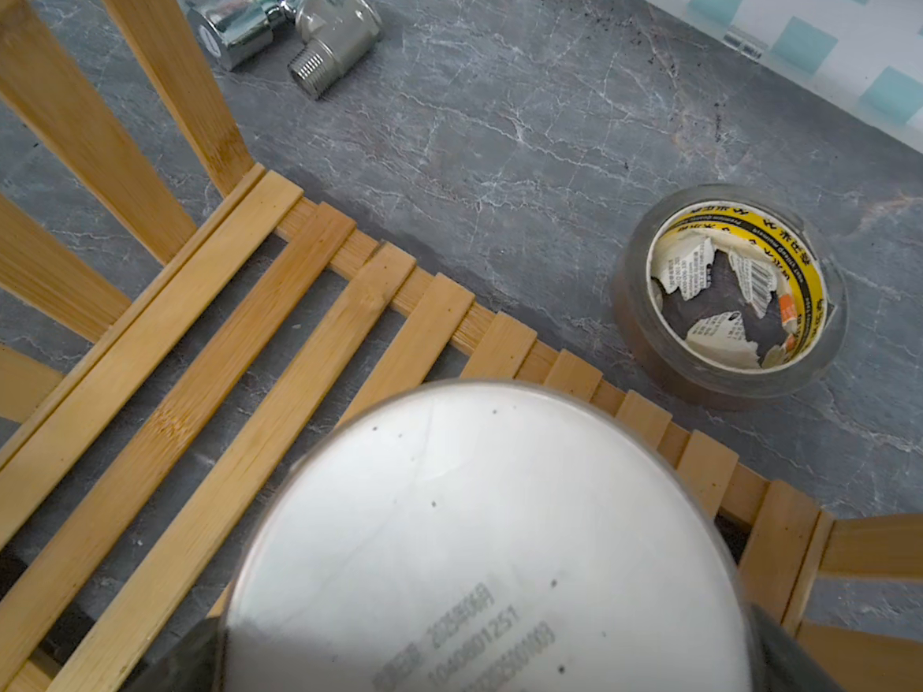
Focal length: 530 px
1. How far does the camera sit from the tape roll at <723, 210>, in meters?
The tape roll at <723, 210> sits about 0.258 m away.
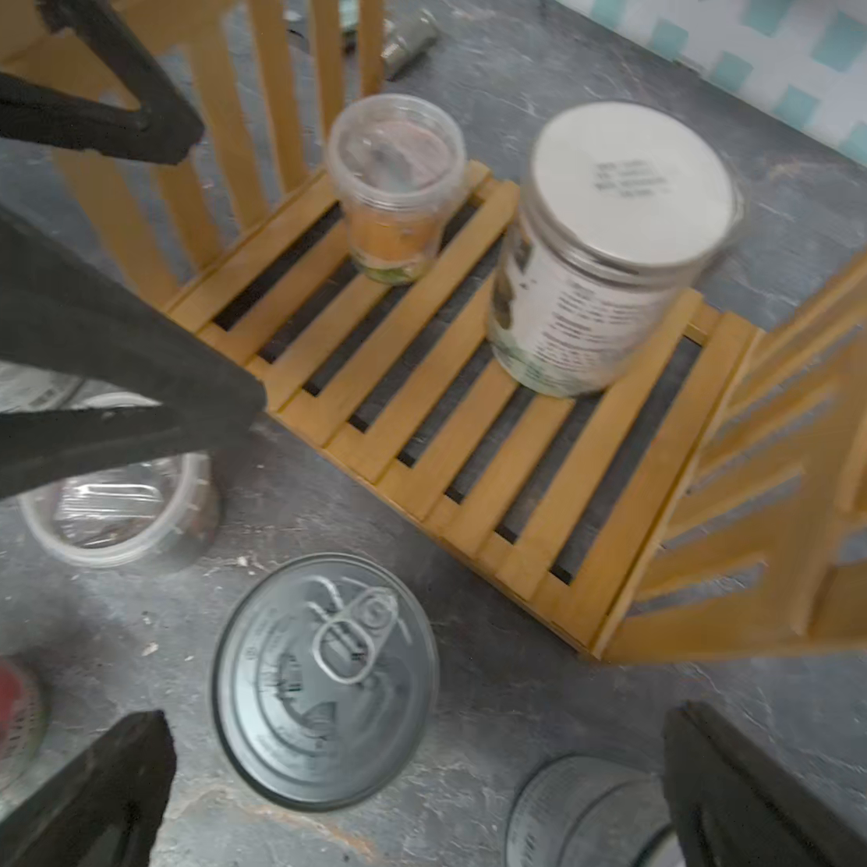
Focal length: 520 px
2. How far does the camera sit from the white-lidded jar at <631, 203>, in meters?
The white-lidded jar at <631, 203> sits about 0.211 m away.
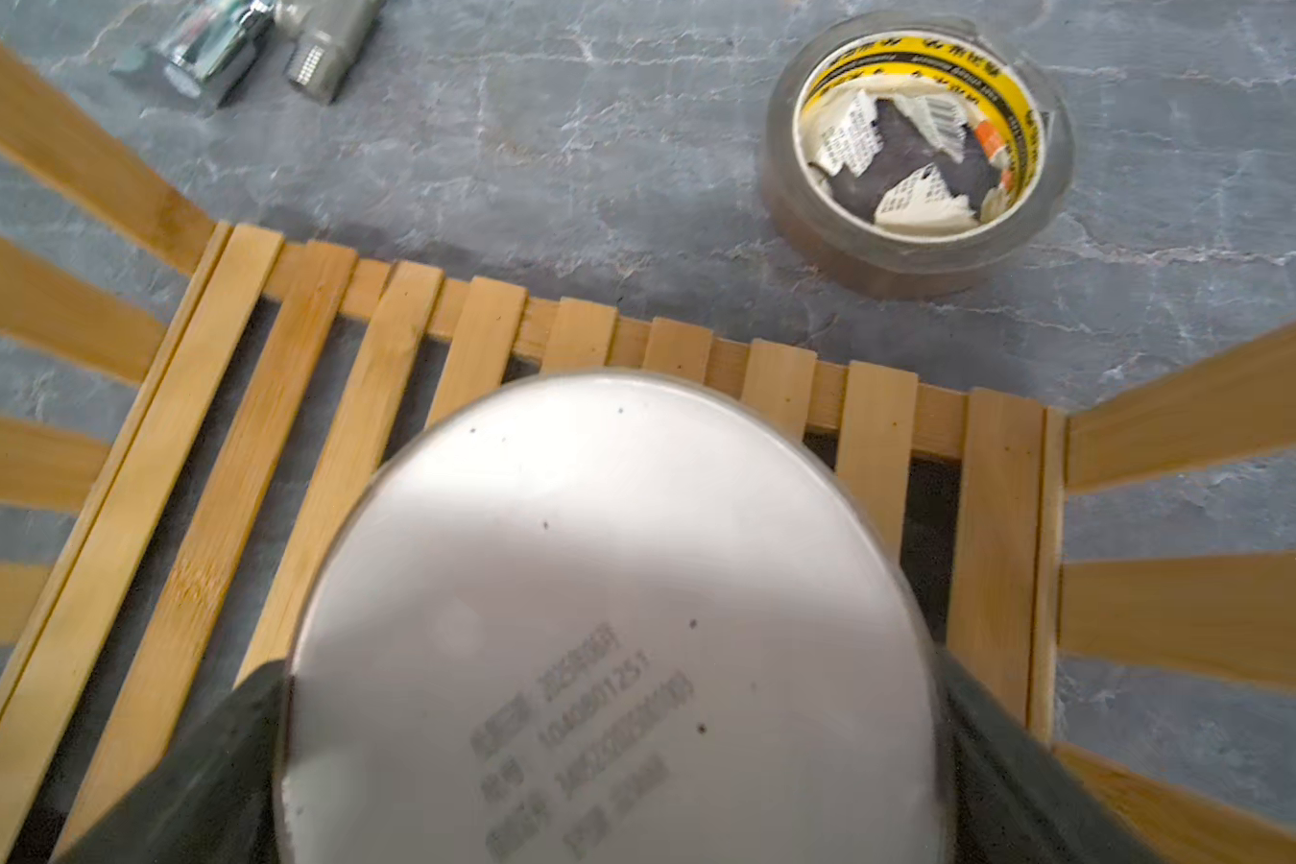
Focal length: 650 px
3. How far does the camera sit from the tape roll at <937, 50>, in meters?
The tape roll at <937, 50> sits about 0.238 m away.
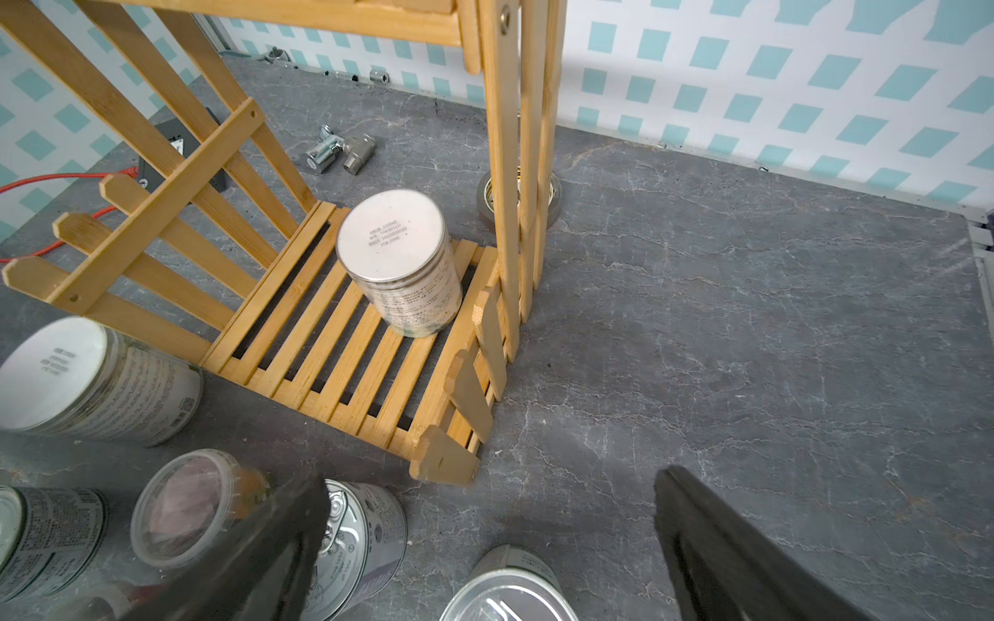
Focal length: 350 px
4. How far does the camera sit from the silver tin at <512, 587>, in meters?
The silver tin at <512, 587> sits about 0.171 m away.
